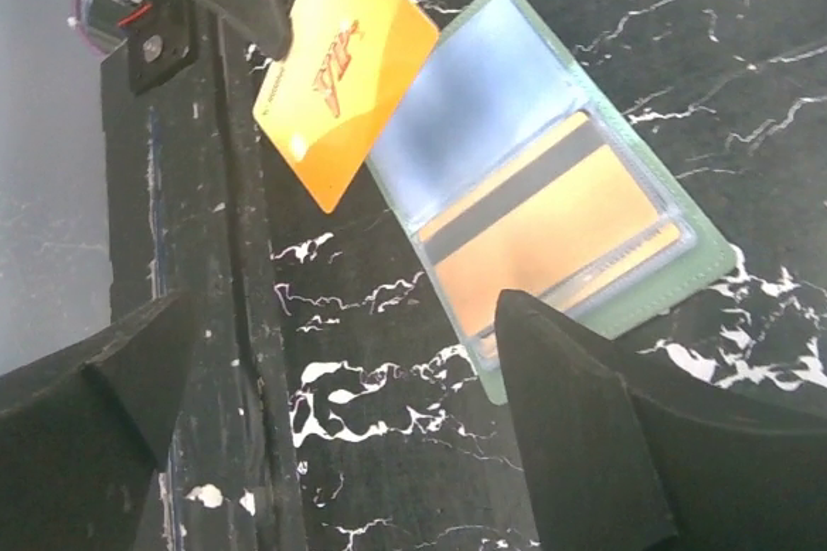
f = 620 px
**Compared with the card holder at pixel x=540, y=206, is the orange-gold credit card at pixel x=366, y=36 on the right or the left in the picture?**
Left.

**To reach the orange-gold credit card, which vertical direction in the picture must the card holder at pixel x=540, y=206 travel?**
Up.

